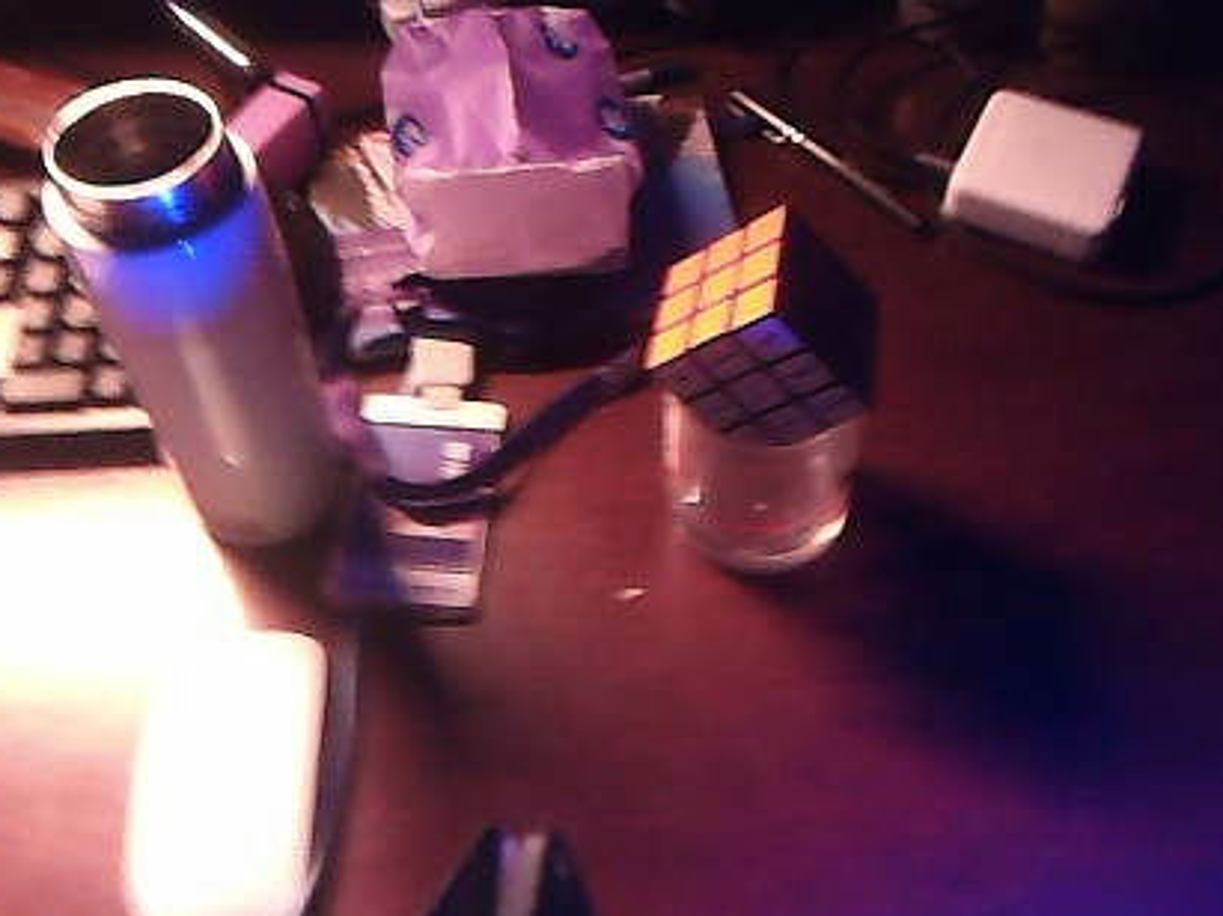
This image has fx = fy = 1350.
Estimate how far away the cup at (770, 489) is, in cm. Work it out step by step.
Actual size ≈ 7.1 cm
Opposite edges: (668, 479), (848, 498)
Apparent size = √((848 - 668)² + (498 - 479)²) = 181 px
Depth = focal length · actual size / apparent size = 1350 · 7.1 / 181 = 53.0 cm
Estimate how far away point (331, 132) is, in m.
0.724
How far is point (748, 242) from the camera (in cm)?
48.4
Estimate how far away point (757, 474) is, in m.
0.499
